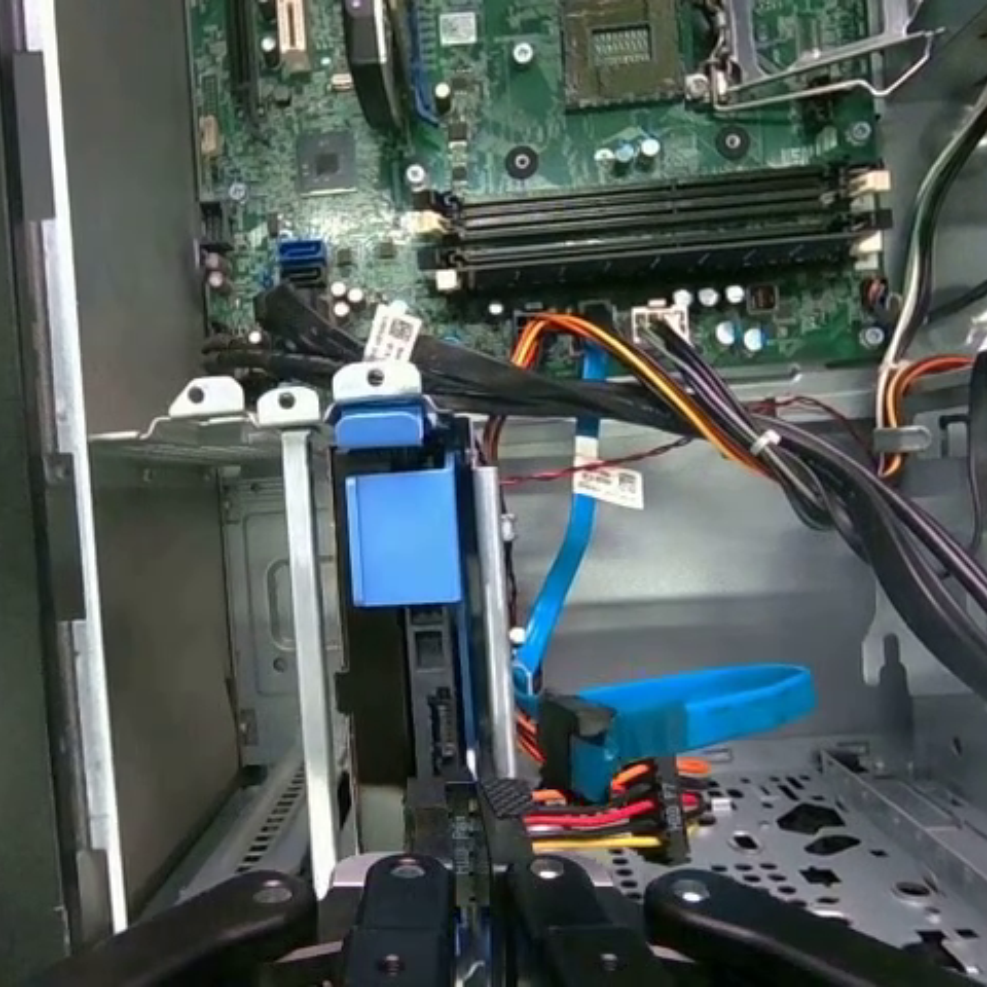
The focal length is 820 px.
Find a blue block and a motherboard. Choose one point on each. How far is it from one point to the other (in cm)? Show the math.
Blue block: at (404, 533), depth ≈ 16.0 cm
Motherboard: at (471, 163), depth ≈ 29.7 cm
Offset in the image plane ≈ 13.2 cm
Depth offset = 29.7 - 16.0 = 13.7 cm
Straight-line distance = √(offset in the image plane² + depth offset²) = √(13.2² + 13.7²) = 19.0 cm
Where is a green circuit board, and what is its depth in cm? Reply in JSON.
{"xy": [266, 184], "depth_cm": 30.2}
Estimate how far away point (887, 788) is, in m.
0.28
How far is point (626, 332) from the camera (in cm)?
27.7
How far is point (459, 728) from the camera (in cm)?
16.7
